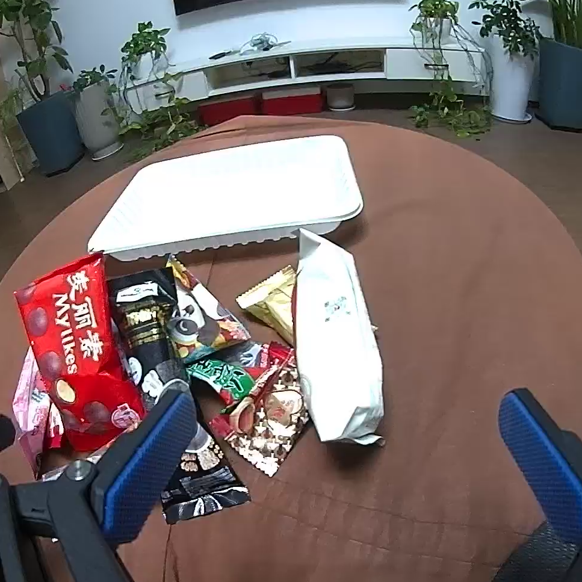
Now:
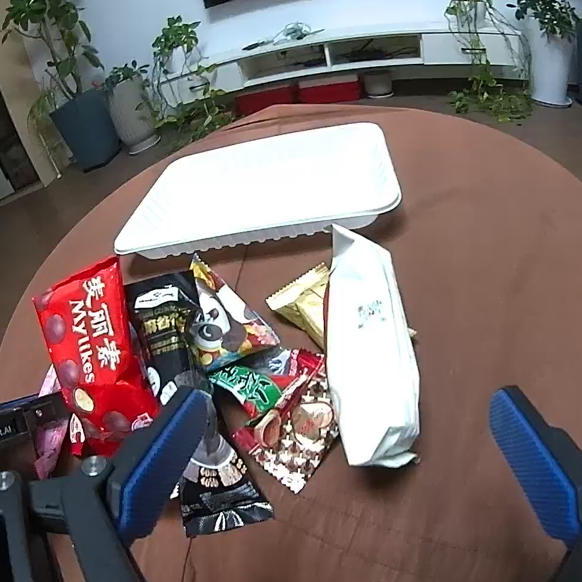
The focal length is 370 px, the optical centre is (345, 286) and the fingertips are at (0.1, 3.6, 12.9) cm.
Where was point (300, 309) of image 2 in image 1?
[268, 307]
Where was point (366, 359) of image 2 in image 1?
[334, 349]
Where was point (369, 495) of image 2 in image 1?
[339, 475]
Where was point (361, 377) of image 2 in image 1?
[329, 365]
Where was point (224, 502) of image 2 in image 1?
[203, 487]
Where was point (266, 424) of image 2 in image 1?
[241, 411]
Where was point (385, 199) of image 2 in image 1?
[347, 207]
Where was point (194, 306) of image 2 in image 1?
[172, 301]
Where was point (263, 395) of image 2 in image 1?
[238, 384]
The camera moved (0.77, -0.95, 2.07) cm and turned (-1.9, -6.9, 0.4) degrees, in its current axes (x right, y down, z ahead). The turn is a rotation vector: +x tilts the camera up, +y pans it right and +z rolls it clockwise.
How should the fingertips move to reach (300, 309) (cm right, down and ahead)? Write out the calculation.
Match in image 1: (268, 307)
Lens distortion: too large to triangulate
Depth ≈ 25.8 cm
Right of the camera = (x − centre x) × depth / focal length = (300 − 345) × 25.8 / 370 = -3.1 cm
Down from the camera = (y − centre y) × depth / focal length = (309 − 286) × 25.8 / 370 = 1.6 cm
From the fingertips = (right, down, depth) − fingertips = (-3.1, 1.6, 25.8) − (0.1, 3.6, 12.9) = (-3.2, -2.0, 12.9) cm
Between the fingers? no
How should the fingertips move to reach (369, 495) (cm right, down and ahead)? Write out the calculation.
Match in image 1: (339, 475)
Lens distortion: too large to triangulate
Depth ≈ 17.8 cm
Right of the camera ≈ 1.3 cm
Down from the camera ≈ 11.3 cm
From the fingertips = (right, down, depth) − fingertips = (1.3, 11.3, 17.8) − (0.1, 3.6, 12.9) = (1.2, 7.7, 4.9) cm
Between the fingers? no
